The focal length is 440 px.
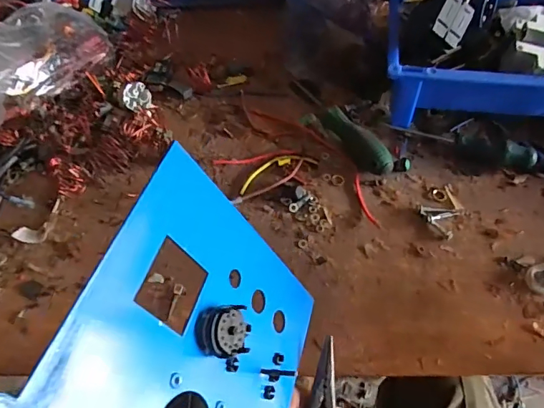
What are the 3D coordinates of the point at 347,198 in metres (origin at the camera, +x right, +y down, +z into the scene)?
(0.083, -0.006, 0.474)

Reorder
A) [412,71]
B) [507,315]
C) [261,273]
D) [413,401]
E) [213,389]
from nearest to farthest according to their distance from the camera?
[213,389] < [261,273] < [507,315] < [412,71] < [413,401]

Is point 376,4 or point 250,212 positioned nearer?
point 250,212

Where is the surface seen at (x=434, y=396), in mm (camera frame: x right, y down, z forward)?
(195, 231, 514)

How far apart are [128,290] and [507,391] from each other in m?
1.111

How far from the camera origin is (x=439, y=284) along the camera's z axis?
1.362 ft

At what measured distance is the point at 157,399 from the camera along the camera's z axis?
0.191 metres

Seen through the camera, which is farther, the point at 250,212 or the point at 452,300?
the point at 250,212

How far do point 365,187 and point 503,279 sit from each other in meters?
0.166

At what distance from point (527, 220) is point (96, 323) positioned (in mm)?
433

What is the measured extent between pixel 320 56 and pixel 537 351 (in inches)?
16.24

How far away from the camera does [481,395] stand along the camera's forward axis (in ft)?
1.663

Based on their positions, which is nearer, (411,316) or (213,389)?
(213,389)

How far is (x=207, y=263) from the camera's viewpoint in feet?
0.755

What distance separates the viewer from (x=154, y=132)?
49.7cm

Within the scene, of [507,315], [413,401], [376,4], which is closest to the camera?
[507,315]

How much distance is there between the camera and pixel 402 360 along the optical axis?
1.258ft

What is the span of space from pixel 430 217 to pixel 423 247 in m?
0.034

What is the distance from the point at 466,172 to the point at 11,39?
0.538 meters

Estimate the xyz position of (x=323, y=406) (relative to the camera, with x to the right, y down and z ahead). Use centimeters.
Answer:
(3.3, 12.7, 27.5)

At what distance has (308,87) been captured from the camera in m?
0.583

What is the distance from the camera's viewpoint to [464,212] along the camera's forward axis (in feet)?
1.489

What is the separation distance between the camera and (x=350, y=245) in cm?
44.5
